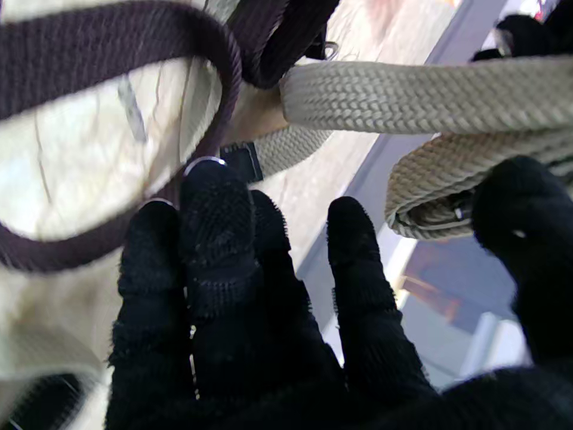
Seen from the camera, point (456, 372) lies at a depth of 343 millimetres.
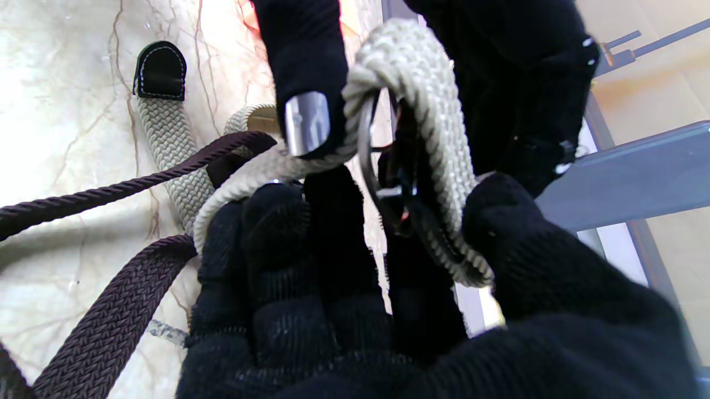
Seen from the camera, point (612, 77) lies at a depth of 360 millimetres.
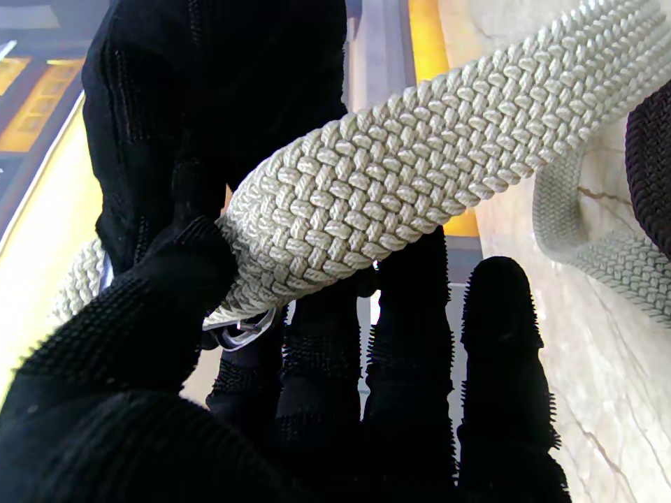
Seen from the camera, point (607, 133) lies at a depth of 272 millimetres.
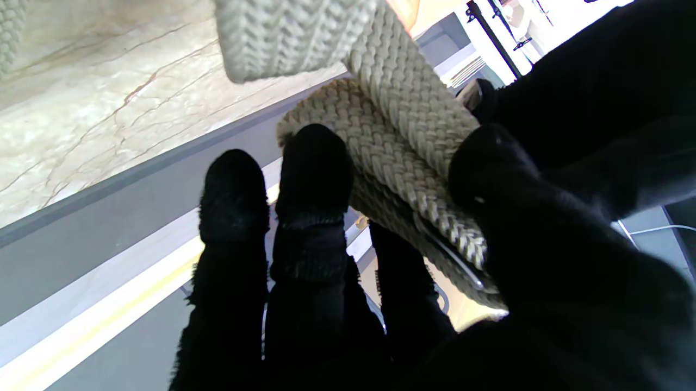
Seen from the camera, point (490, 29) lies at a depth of 975 millimetres.
